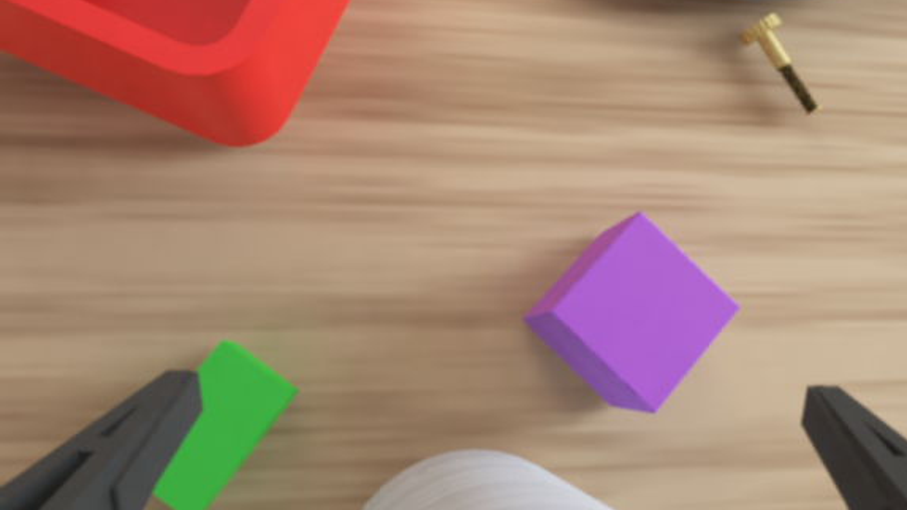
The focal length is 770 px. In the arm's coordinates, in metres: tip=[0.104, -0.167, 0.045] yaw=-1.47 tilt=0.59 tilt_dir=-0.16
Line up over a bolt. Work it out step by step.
Bolt: pixel (779, 59)
Spot straight below the gripper: (434, 381)
Offset right in the image ~ 0.117 m
Offset up in the image ~ 0.114 m
Image right, in the arm's axes = (cos(yaw), sin(yaw)) = (cos(-1.47), sin(-1.47)) = (0.101, -0.995)
Image up, in the arm's axes = (-sin(yaw), cos(yaw)) = (0.995, 0.101)
Move = offset right * image right + offset up * image up = 0.117 * (0.101, -0.995) + 0.114 * (0.995, 0.101) = (0.125, -0.105) m
Goal = tip + move = (0.104, -0.167) + (0.125, -0.105) = (0.229, -0.272) m
Length of the move = sqrt(0.125**2 + (-0.105)**2) = 0.163 m
Lined up already (within 0.02 m)? 0.163 >= 0.02, so no
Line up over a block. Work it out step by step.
Block: pixel (632, 315)
Spot straight below the gripper: (434, 381)
Offset right in the image ~ 0.050 m
Offset up in the image ~ 0.019 m
Image right, in the arm's axes = (cos(yaw), sin(yaw)) = (cos(-1.47), sin(-1.47)) = (0.101, -0.995)
Image up, in the arm's axes = (-sin(yaw), cos(yaw)) = (0.995, 0.101)
Move = offset right * image right + offset up * image up = 0.050 * (0.101, -0.995) + 0.019 * (0.995, 0.101) = (0.024, -0.048) m
Goal = tip + move = (0.104, -0.167) + (0.024, -0.048) = (0.128, -0.215) m
Length of the move = sqrt(0.024**2 + (-0.048)**2) = 0.054 m
Lined up already (within 0.02 m)? 0.054 >= 0.02, so no
